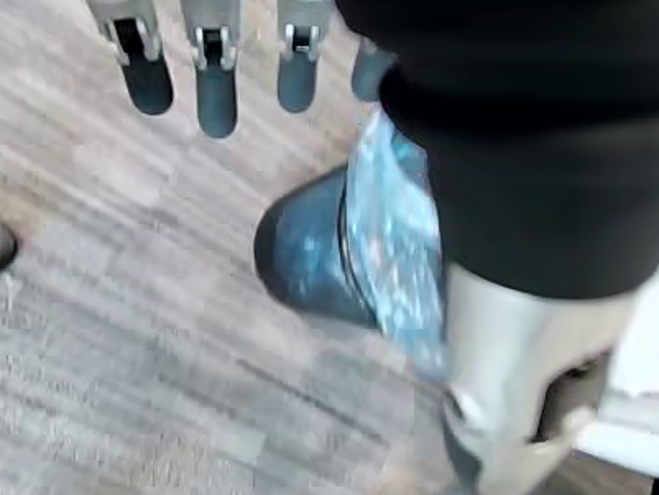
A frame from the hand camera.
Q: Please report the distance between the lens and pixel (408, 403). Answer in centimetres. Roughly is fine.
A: 76
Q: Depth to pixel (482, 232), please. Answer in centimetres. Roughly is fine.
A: 6
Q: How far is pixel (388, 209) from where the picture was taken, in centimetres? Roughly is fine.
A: 38
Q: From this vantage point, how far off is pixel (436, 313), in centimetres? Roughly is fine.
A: 40
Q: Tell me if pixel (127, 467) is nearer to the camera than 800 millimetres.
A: yes
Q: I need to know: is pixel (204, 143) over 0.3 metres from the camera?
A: yes
